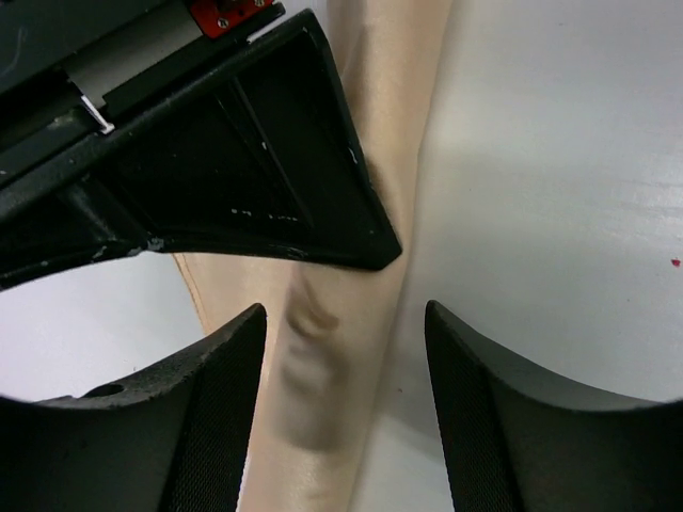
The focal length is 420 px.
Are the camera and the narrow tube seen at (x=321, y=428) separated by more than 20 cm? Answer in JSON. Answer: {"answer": false}
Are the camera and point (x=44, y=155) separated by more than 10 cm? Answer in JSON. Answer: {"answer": false}
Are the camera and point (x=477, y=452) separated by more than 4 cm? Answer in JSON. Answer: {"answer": true}
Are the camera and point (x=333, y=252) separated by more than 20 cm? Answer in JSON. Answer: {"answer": false}
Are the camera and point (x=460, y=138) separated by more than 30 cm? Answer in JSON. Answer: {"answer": false}
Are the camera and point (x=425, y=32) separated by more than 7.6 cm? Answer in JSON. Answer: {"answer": true}
